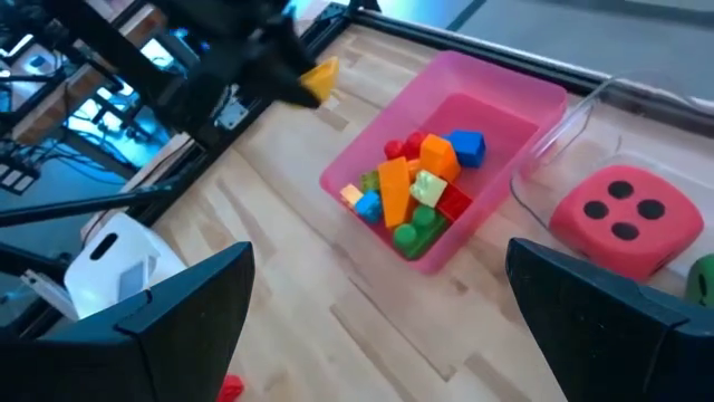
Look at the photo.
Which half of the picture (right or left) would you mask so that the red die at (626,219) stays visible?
left

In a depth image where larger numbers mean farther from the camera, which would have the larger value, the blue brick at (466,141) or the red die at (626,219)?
the blue brick

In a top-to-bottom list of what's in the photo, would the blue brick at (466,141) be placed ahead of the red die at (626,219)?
yes

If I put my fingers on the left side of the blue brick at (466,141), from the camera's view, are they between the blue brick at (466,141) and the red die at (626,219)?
no

